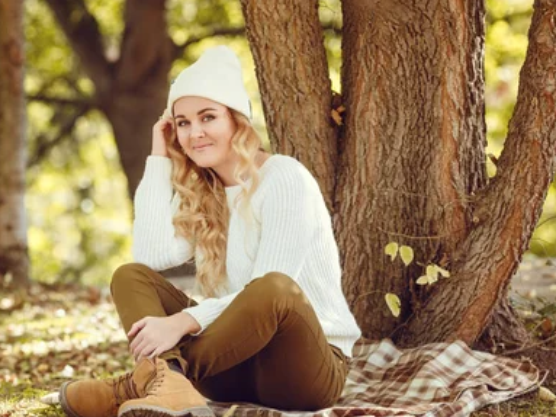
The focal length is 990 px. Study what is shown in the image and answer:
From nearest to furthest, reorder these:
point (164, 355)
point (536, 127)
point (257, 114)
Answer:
point (164, 355) → point (536, 127) → point (257, 114)

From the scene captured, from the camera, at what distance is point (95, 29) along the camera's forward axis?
490 inches

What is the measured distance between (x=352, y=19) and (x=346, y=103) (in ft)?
1.40

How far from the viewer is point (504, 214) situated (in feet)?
15.3

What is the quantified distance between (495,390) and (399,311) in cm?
71

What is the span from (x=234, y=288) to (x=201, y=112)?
753 millimetres

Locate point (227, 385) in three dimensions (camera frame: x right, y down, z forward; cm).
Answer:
(-21, 73, 407)

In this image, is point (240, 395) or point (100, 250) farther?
point (100, 250)

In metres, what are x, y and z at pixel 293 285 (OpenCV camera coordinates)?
(0.06, 0.28, 3.63)

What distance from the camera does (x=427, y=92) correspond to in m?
4.88

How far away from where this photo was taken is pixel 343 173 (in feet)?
16.6

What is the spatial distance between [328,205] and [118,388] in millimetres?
1640

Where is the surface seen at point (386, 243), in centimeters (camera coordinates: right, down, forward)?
(54, 17, 498)

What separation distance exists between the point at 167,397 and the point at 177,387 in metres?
0.06

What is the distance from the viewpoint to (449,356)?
15.1 ft

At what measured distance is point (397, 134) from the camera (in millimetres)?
4927

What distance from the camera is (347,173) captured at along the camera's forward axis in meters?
5.03

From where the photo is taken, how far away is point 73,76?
1534 cm

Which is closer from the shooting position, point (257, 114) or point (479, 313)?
point (479, 313)

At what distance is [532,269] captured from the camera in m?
8.00

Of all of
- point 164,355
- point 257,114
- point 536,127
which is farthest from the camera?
point 257,114

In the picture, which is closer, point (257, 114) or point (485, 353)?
point (485, 353)

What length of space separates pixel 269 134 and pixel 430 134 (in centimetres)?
83
